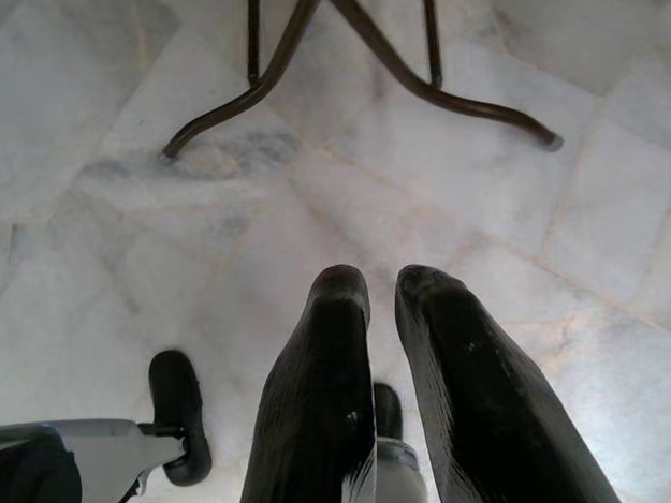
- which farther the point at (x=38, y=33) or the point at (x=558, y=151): The point at (x=38, y=33)
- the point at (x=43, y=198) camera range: 0.76 m
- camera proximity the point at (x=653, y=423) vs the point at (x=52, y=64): The point at (x=653, y=423)
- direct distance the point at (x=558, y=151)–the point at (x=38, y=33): 1.00 m
